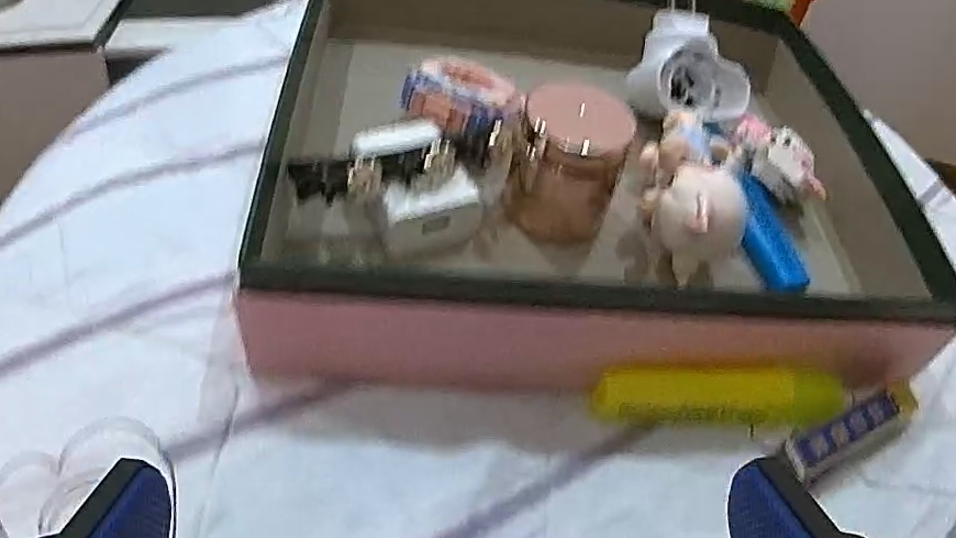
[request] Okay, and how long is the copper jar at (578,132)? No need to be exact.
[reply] At full length, the copper jar at (578,132) measures close to 0.07 m.
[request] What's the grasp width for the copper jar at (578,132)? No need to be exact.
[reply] The width of the copper jar at (578,132) is 0.04 m.
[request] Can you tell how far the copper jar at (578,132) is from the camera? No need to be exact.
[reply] From the lens, the copper jar at (578,132) is about 0.25 m away.
